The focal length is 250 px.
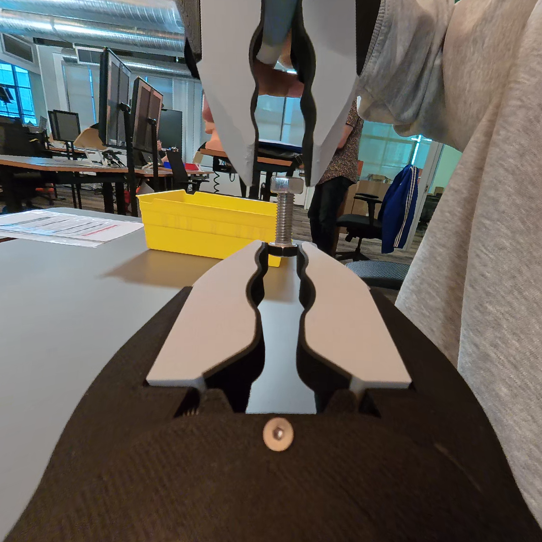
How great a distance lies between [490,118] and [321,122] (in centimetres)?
18.1

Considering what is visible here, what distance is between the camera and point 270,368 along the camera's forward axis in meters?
0.250

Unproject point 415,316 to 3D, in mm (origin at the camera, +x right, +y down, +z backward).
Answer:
(124, 38, -212)

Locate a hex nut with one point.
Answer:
(282, 250)

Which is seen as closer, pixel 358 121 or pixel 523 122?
pixel 523 122

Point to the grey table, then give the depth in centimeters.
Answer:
(46, 319), 28.4 centimeters

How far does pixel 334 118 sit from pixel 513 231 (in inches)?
4.94

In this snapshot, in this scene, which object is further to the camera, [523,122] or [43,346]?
[43,346]

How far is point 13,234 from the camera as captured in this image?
50.9 cm

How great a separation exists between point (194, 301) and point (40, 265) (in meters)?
0.447

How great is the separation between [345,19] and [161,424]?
0.171m

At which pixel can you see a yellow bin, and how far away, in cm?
(206, 221), 47.2 cm

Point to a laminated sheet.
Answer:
[59, 226]

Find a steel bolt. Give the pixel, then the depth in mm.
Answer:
[284,221], 132 mm

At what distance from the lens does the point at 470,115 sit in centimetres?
23.8

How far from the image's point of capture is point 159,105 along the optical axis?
4.560ft

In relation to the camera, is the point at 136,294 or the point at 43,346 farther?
the point at 136,294

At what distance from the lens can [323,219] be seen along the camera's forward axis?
2057mm

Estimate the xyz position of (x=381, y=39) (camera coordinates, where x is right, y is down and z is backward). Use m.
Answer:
(0.099, -0.208, -0.214)

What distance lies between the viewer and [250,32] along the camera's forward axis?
0.108m

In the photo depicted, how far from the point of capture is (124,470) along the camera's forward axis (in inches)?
1.89

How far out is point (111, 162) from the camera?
271.4 centimetres
